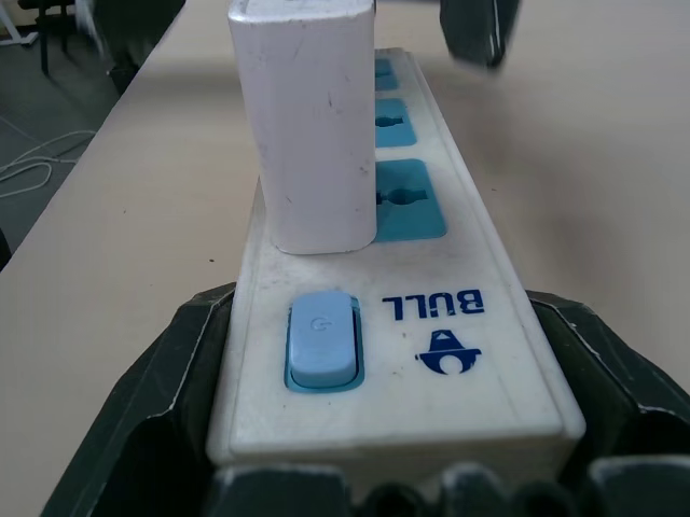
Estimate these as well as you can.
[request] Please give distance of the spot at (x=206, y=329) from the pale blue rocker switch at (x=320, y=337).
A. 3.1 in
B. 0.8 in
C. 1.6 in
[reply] B.
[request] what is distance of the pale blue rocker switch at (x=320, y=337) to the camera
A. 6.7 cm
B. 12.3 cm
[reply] A.
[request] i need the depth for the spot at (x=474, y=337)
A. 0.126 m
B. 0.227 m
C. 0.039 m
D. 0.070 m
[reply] D.
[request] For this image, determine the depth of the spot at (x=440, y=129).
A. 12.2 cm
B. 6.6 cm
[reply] A.
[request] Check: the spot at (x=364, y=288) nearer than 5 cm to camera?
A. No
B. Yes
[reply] A.
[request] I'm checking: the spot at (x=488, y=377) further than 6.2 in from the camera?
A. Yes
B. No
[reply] B.
